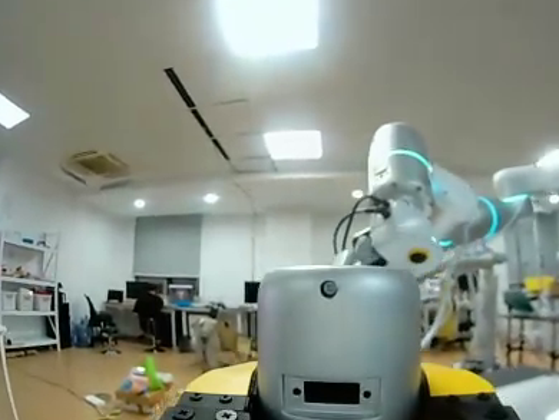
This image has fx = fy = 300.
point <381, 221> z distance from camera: 14in.
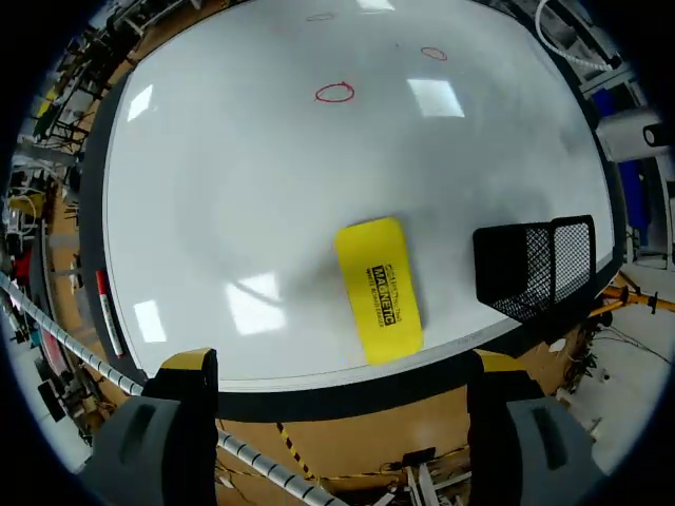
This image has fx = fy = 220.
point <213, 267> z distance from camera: 7in.
